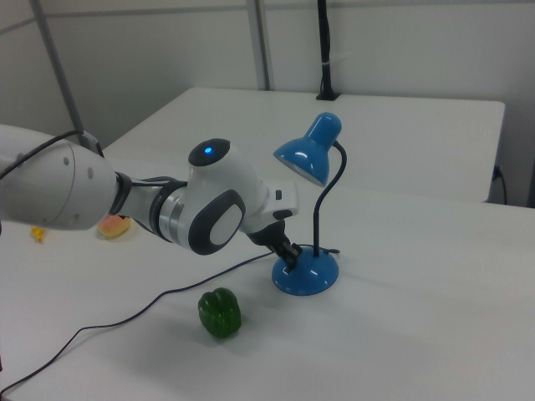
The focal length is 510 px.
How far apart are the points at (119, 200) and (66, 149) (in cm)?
19.4
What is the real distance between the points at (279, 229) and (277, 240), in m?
0.022
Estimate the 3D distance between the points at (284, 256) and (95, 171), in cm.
47.8
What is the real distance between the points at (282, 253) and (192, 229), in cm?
27.1
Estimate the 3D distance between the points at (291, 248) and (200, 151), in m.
0.269
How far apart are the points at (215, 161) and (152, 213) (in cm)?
14.0
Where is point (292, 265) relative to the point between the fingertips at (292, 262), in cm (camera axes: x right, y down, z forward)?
-0.1, 0.3, -2.0
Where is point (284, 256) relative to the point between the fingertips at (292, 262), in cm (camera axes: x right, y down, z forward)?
-1.9, -1.8, -5.2
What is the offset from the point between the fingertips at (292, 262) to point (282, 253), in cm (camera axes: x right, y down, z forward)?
-2.2, -2.5, -6.1
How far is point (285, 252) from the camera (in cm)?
98.5
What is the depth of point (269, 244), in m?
0.922
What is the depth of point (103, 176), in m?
0.606
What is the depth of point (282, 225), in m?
0.922
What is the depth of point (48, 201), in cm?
56.0
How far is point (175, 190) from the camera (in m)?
0.810
